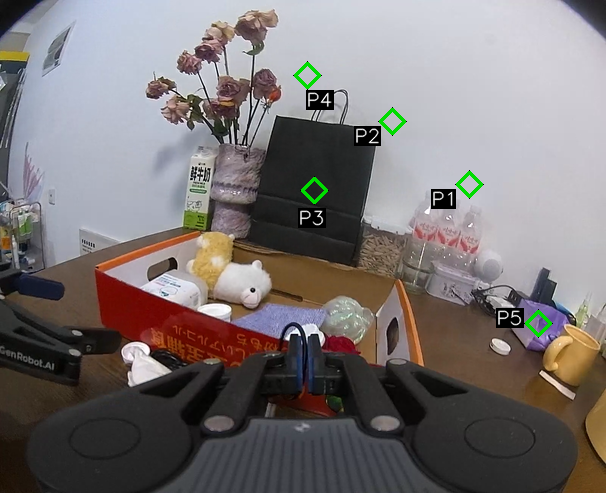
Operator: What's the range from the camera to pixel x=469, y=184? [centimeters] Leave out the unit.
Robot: 61.0
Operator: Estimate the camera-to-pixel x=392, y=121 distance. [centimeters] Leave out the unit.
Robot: 62.0
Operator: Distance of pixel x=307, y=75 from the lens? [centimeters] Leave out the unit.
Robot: 63.6
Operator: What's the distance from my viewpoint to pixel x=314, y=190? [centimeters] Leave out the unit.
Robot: 61.9
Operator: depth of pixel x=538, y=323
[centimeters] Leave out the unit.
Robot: 38.7
